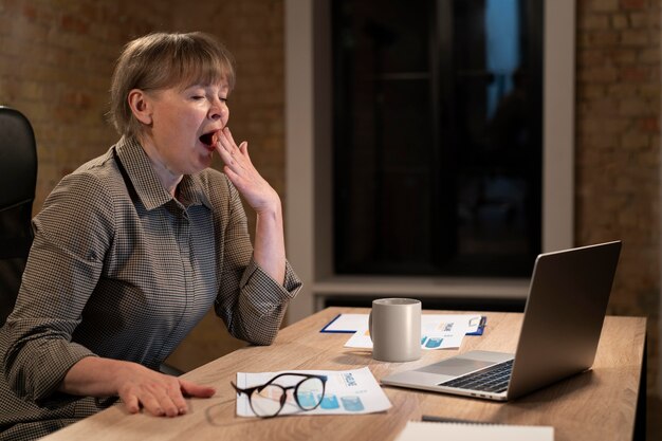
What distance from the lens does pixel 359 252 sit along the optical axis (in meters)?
4.52

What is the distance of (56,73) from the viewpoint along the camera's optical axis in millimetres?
3656

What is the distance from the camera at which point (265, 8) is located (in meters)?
4.38

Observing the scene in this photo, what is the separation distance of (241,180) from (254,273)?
0.22m

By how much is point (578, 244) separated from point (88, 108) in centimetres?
232

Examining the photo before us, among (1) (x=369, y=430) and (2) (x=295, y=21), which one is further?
(2) (x=295, y=21)

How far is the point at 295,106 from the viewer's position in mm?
4184

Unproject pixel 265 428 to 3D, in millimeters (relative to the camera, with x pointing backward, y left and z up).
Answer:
(-1287, 96, -306)

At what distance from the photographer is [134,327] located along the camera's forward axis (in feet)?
6.15

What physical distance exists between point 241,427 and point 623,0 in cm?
331

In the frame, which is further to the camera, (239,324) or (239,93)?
(239,93)

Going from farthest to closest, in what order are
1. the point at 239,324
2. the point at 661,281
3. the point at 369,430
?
1. the point at 661,281
2. the point at 239,324
3. the point at 369,430

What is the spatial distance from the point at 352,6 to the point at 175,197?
8.66 feet

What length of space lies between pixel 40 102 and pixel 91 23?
54 cm

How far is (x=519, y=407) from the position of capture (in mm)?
1394

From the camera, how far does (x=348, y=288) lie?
13.8 ft

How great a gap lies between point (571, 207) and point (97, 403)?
276cm

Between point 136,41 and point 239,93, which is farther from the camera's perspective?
point 239,93

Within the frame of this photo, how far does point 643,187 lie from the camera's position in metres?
3.99

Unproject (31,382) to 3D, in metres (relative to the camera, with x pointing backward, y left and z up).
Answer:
(-1.61, 0.55, -0.30)

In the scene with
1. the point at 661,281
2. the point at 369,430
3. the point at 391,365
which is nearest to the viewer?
the point at 369,430

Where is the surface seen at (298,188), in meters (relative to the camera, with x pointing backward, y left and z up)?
(-4.21, 0.16, 0.15)

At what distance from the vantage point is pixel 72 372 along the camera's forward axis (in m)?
1.57
